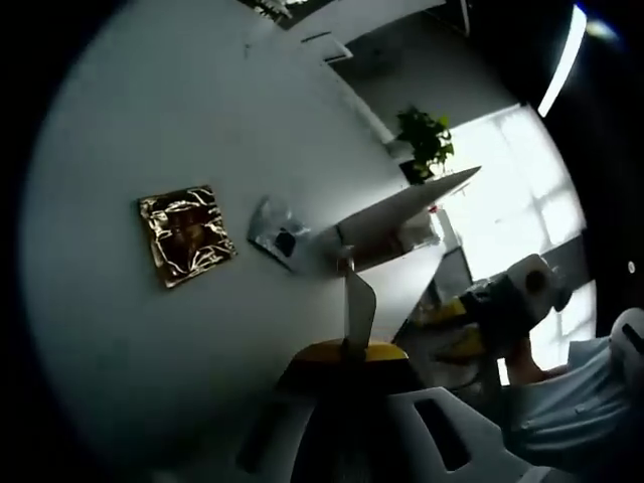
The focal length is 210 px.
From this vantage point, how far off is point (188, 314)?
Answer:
9.9 centimeters
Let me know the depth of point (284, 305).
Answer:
16.6 centimeters
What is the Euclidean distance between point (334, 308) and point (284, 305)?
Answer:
6.6 centimeters
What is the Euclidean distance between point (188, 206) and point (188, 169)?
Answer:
3.5 centimeters
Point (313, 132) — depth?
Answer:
33.7 centimeters
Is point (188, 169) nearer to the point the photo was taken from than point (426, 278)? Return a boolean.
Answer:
true
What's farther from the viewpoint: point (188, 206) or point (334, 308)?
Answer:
point (334, 308)
